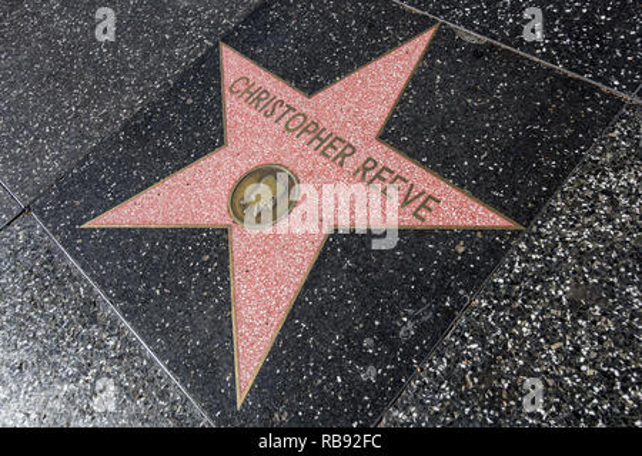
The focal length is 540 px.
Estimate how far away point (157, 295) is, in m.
0.967
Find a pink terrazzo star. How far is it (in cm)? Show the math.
Location: (316, 164)
Opposite edges: (89, 224), (435, 27)
Apparent span = √((435 − 89)² + (224 − 27)²) = 398 px
Physical span ≈ 75.8 cm
Distance = focal length × physical span / apparent span = 540 × 75.8 / 398 = 102.8 cm
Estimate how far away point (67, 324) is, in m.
0.977
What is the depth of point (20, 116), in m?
1.267
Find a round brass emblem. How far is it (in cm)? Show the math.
Location: (263, 195)
Opposite edges: (231, 215), (294, 175)
Apparent span = √((294 − 231)² + (215 − 175)²) = 75 px
Physical span ≈ 13.7 cm
Distance = focal length × physical span / apparent span = 540 × 13.7 / 75 = 98.6 cm
